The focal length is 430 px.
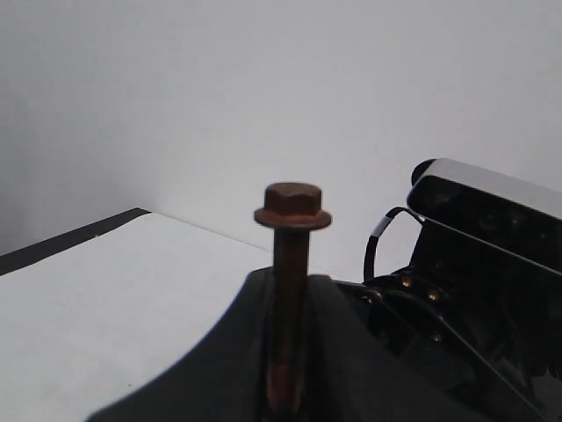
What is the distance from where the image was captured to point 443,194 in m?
0.18

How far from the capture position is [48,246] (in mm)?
602

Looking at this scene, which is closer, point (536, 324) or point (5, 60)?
point (536, 324)

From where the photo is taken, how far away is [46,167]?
83.2 cm

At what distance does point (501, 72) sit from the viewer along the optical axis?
56.2 centimetres

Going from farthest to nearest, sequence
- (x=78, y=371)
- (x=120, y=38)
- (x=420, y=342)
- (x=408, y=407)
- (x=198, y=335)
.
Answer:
(x=120, y=38), (x=198, y=335), (x=78, y=371), (x=420, y=342), (x=408, y=407)

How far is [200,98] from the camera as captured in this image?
701 mm

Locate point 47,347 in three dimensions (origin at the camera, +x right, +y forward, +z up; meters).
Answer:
(-0.223, 0.417, -0.148)

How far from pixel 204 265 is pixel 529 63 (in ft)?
1.70

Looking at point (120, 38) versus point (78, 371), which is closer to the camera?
point (78, 371)

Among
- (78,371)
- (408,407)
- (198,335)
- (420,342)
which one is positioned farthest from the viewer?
(198,335)

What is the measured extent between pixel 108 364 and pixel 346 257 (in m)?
0.40

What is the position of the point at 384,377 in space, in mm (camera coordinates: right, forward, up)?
(17, 71, -30)

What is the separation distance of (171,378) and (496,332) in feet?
0.51

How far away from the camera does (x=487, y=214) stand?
174 millimetres

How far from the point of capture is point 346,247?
69.5cm

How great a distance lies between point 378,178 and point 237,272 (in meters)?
0.26

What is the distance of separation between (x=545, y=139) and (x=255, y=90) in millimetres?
407

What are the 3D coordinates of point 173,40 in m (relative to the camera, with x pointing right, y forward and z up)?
(-0.169, 0.682, 0.237)

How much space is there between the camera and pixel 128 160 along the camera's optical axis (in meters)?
0.78

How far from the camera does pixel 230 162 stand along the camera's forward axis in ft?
2.37

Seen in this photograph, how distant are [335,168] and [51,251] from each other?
417 mm

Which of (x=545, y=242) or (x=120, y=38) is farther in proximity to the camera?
(x=120, y=38)
